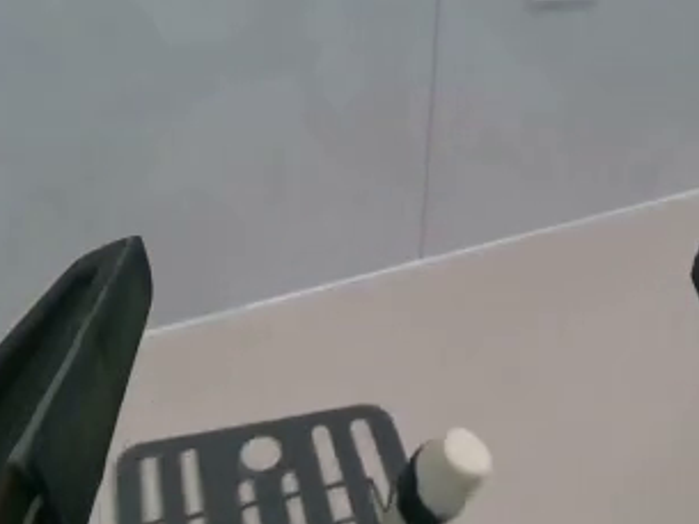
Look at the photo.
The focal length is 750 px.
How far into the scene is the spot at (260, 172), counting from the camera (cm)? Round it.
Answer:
Estimated at 67 cm.
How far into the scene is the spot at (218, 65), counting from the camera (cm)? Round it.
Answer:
Estimated at 60 cm.
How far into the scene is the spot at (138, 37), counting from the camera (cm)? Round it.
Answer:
Estimated at 57 cm.
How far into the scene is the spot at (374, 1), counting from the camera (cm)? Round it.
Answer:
Estimated at 64 cm.
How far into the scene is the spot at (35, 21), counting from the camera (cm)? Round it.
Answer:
Estimated at 53 cm.
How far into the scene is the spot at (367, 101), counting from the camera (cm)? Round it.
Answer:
Estimated at 68 cm.
